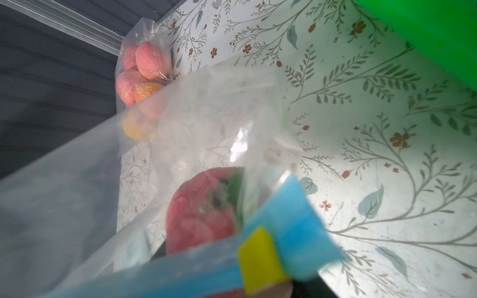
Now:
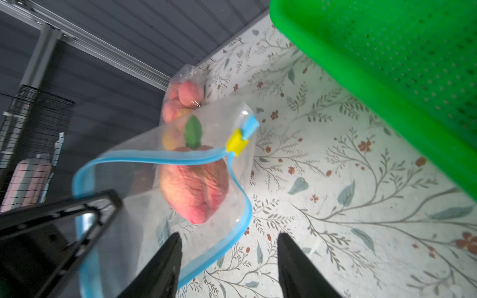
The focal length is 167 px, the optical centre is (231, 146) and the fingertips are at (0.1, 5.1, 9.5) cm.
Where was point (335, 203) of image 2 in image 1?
[354, 214]
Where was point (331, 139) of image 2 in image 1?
[350, 129]
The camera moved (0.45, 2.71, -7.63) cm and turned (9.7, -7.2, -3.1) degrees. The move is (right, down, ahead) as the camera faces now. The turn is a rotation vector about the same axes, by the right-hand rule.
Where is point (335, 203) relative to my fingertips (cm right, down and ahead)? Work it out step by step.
Same point in image 1: (354, 214)
Lens distortion: small
Corrected for the turn = (354, 214) rotated by (-9.7, 7.2, 3.1) degrees = (400, 270)
Shift in y = 270 − 203 = 67 px
Pixels from centre = 270 − 146 = 124 px
Depth = (focal length × move down − pixels from centre × move ahead) ÷ shift = (167 × 2.71 − 124 × (-7.63)) ÷ 67 = (452.57 − (-946.12)) ÷ 67 = 1398.69 ÷ 67 = 20.9 cm
Right of the camera ≈ 13.0 cm
Down from the camera ≈ 6.7 cm
Offset = (right, down, depth) − fingertips = (13.0, 6.7, 20.9) − (0.1, 5.1, 9.5) = (12.9, 1.6, 11.4) cm
Between the fingers? no
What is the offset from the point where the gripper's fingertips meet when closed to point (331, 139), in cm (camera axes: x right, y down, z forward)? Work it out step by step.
Same point in image 1: (350, 129)
Lens distortion: small
Corrected for the turn = (350, 129) rotated by (-9.7, 7.2, 3.1) degrees = (385, 165)
Shift in x = 385 − 331 = 54 px
Pixels from centre = 385 − 231 = 154 px
Depth = (focal length × move right − pixels from centre × move ahead) ÷ shift = (167 × 0.45 − 154 × (-7.63)) ÷ 54 = (75.15 − (-1175.02)) ÷ 54 = 1250.17 ÷ 54 = 23.2 cm
Right of the camera ≈ 13.9 cm
Down from the camera ≈ -0.8 cm
Offset = (right, down, depth) − fingertips = (13.9, -0.8, 23.2) − (0.1, 5.1, 9.5) = (13.8, -5.9, 13.7) cm
Between the fingers? no
